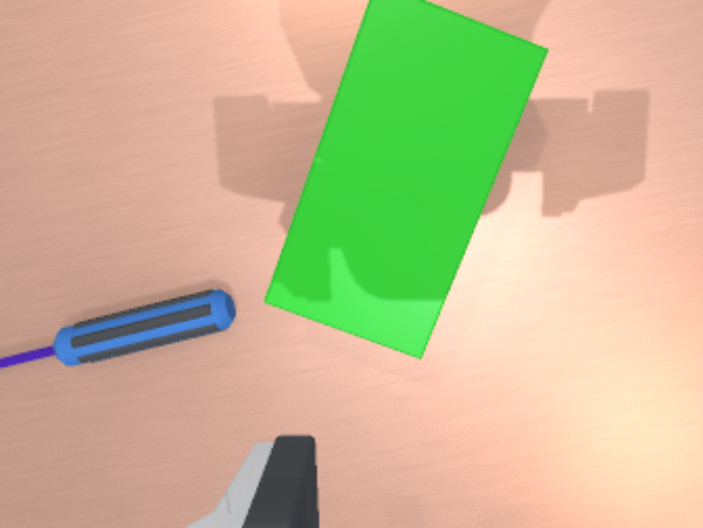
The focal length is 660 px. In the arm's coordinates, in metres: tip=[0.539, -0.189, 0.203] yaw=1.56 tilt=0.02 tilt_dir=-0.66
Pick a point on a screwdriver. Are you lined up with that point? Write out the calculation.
Screwdriver: pixel (128, 332)
Where the gripper would land: (457, 261)
Error right in the picture ~ -0.131 m
Error up in the picture ~ -0.023 m
Picture right, in the arm's axes = (cos(yaw), sin(yaw)) = (cos(1.56), sin(1.56)) = (0.011, 1.000)
Picture up, in the arm's axes = (-sin(yaw), cos(yaw)) = (-1.000, 0.011)
Move = error right * picture right + error up * picture up = -0.131 * (0.011, 1.000) + (-0.023) * (-1.000, 0.011) = (0.022, -0.131) m
Target = tip + move = (0.539, -0.189) + (0.022, -0.131) = (0.561, -0.320) m
Distance to move = sqrt(0.022**2 + (-0.131)**2) = 0.133 m
Lined up (within 0.02 m)? 0.133 >= 0.02, so no
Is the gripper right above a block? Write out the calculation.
Block: pixel (403, 170)
Where the gripper would land: (457, 261)
Error right in the picture ~ -0.021 m
Error up in the picture ~ 0.047 m
Picture right, in the arm's axes = (cos(yaw), sin(yaw)) = (cos(1.56), sin(1.56)) = (0.011, 1.000)
Picture up, in the arm's axes = (-sin(yaw), cos(yaw)) = (-1.000, 0.011)
Move = error right * picture right + error up * picture up = -0.021 * (0.011, 1.000) + 0.047 * (-1.000, 0.011) = (-0.047, -0.020) m
Target = tip + move = (0.539, -0.189) + (-0.047, -0.020) = (0.492, -0.209) m
Distance to move = sqrt((-0.047)**2 + (-0.020)**2) = 0.051 m
Lined up (within 0.02 m)? 0.051 >= 0.02, so no
